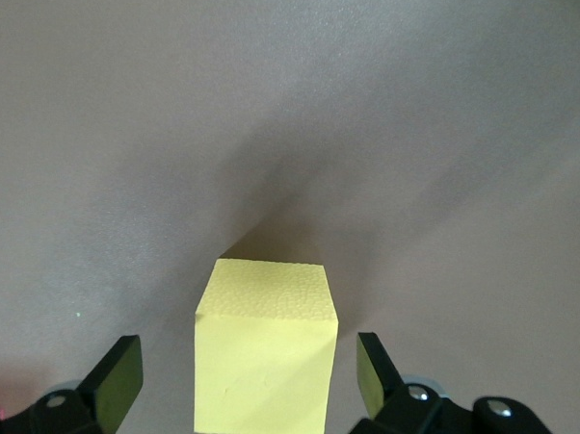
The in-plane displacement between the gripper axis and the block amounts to 8 millimetres right and 12 millimetres up.
